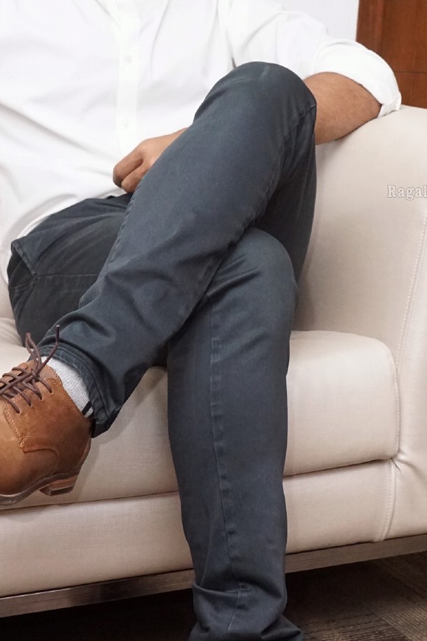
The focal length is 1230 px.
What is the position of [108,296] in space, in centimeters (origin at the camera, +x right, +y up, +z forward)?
(-12, 3, 135)

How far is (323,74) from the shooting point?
1823 millimetres

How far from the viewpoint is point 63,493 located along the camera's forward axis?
1.41 m

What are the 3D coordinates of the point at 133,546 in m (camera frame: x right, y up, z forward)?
(-0.10, -0.28, 1.54)

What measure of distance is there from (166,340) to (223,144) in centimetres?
24

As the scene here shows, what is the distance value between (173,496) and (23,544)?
20 centimetres

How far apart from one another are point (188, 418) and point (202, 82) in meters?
0.73

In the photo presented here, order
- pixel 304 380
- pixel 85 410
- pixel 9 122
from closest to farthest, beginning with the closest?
1. pixel 85 410
2. pixel 304 380
3. pixel 9 122

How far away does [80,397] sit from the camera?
1325 millimetres

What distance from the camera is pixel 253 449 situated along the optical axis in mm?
1394

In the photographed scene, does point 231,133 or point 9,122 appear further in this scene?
point 9,122

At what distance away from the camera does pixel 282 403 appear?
142cm

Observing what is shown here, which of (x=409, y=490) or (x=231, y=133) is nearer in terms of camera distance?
(x=231, y=133)

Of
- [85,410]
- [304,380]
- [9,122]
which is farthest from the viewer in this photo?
[9,122]

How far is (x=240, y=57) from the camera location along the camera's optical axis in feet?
6.58

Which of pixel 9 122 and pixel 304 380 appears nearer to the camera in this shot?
pixel 304 380

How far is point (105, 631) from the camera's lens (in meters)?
1.75

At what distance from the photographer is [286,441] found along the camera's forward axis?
1.45m

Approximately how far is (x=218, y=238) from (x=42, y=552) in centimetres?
43

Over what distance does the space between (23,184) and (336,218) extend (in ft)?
1.54

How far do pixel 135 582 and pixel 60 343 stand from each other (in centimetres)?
40

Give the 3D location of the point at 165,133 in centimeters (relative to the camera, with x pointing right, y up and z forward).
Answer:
(-7, 29, 191)

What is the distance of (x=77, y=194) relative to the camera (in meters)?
1.81
